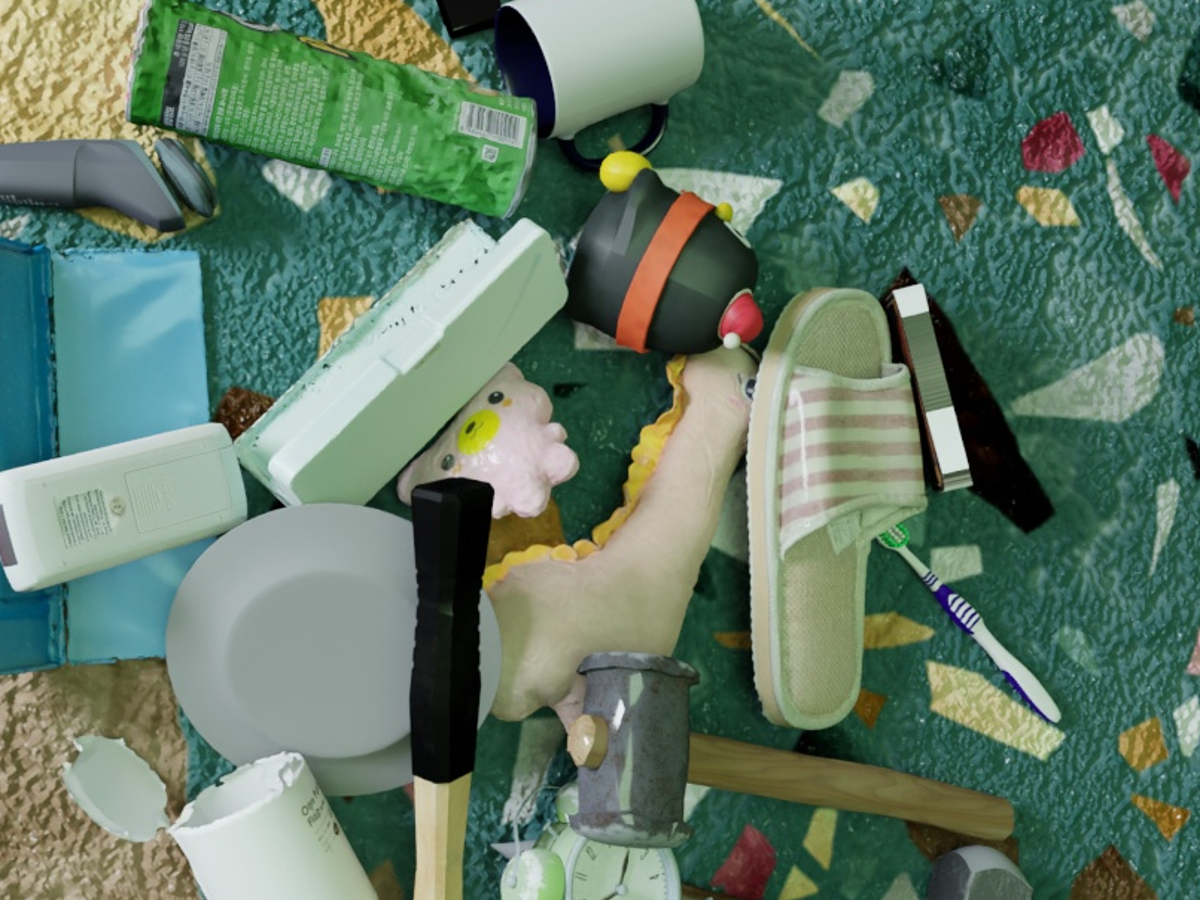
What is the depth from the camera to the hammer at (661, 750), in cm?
76.9
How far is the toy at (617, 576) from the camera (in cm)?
78.3
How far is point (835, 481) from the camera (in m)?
0.774
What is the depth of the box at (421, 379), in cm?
76.0
